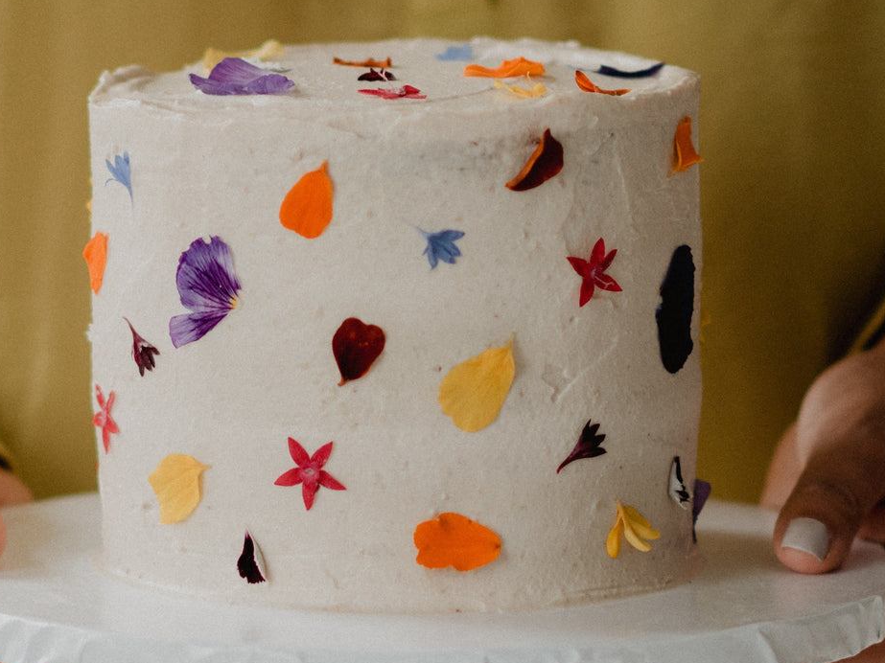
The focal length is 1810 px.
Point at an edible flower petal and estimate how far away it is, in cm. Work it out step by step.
Location: (203, 289)
Endpoints: (183, 345), (217, 236)
Size in the image = sqrt((217 - 183)**2 + (345 - 236)**2) = 114 px
Physical size ~ 2.9 cm
Distance = focal length * physical size / size in the image = 1810 * 2.9 / 114 = 46.0 cm
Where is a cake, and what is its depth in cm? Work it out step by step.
Location: (396, 325)
Endpoints: (94, 325), (694, 329)
Size in the image = sqrt((694 - 94)**2 + (329 - 325)**2) = 600 px
Physical size ~ 15.3 cm
Distance = focal length * physical size / size in the image = 1810 * 15.3 / 600 = 46.2 cm
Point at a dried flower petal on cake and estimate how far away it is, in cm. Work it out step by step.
Location: (677, 309)
Endpoints: (671, 373), (682, 245)
Size in the image = sqrt((682 - 671)**2 + (373 - 245)**2) = 128 px
Physical size ~ 3.4 cm
Distance = focal length * physical size / size in the image = 1810 * 3.4 / 128 = 48.1 cm
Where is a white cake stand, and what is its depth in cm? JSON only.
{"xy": [393, 646], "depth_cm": 42.4}
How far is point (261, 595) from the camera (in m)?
0.47
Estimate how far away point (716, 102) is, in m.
0.67
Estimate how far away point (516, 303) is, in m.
0.45
